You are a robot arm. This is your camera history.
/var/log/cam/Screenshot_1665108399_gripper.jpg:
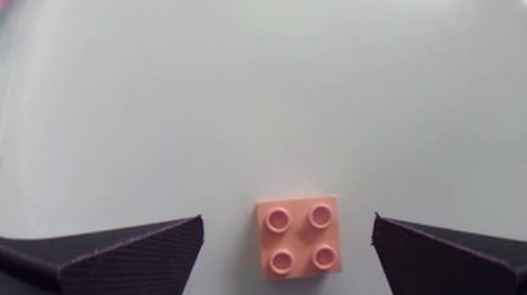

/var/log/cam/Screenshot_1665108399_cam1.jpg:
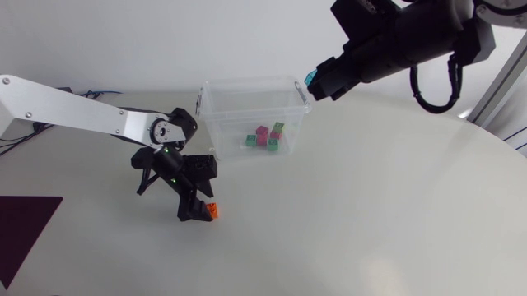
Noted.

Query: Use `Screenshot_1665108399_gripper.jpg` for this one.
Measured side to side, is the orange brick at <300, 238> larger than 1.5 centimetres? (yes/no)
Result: Yes
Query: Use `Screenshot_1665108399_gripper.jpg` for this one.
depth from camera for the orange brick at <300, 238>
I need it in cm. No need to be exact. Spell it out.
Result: Eleven centimetres
